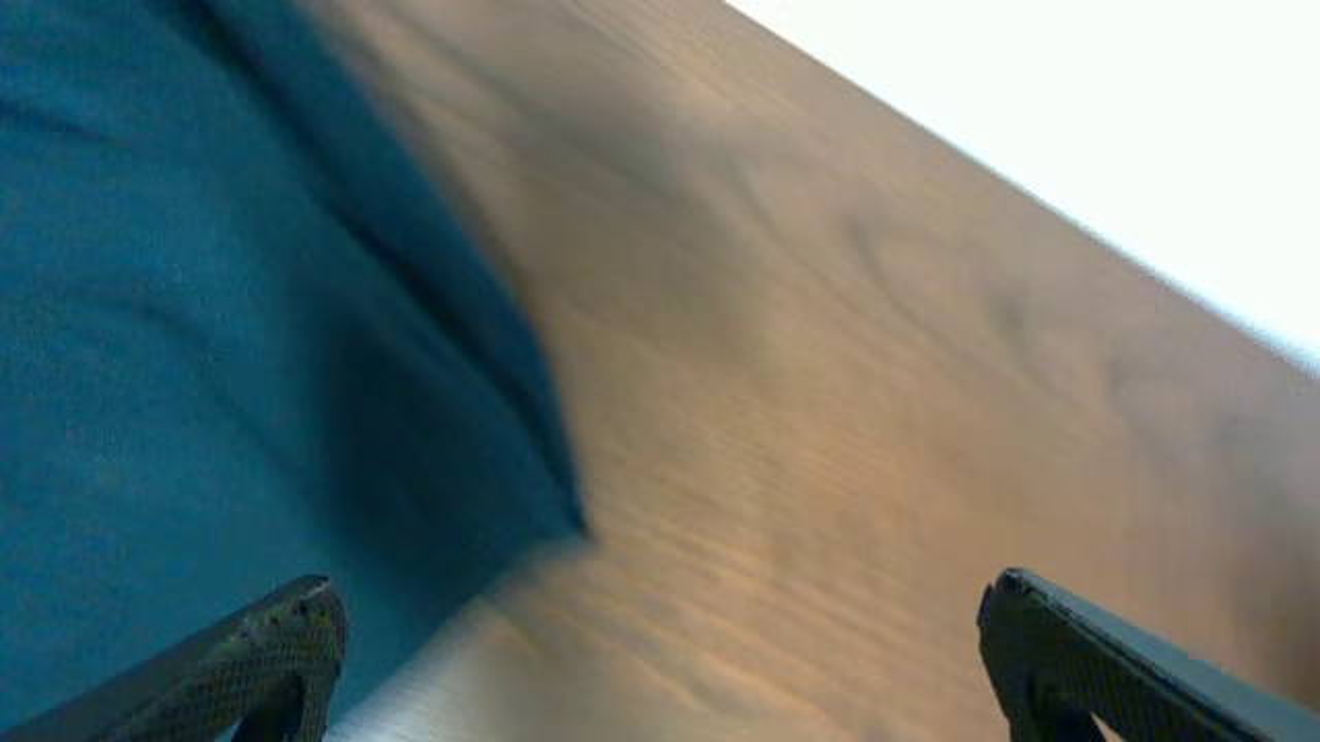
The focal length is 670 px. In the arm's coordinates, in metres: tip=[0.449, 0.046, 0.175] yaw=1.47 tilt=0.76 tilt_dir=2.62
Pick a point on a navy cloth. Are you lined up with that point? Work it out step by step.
Navy cloth: at (281, 415)
Where the gripper would land, going straight down: (492, 552)
Offset right in the picture ≈ -0.078 m
Offset up in the picture ≈ 0.048 m
Picture right, in the arm's axes = (cos(yaw), sin(yaw)) = (cos(1.47), sin(1.47)) = (0.101, 0.995)
Picture up, in the arm's axes = (-sin(yaw), cos(yaw)) = (-0.995, 0.101)
Move = offset right × picture right + offset up × picture up = -0.078 × (0.101, 0.995) + 0.048 × (-0.995, 0.101) = (-0.056, -0.073) m
Target = tip + move = (0.449, 0.046) + (-0.056, -0.073) = (0.393, -0.027) m
Length of the move = √((-0.056)² + (-0.073)²) = 0.092 m
Lined up (within 0.02 m)? 0.092 ≥ 0.02, so no
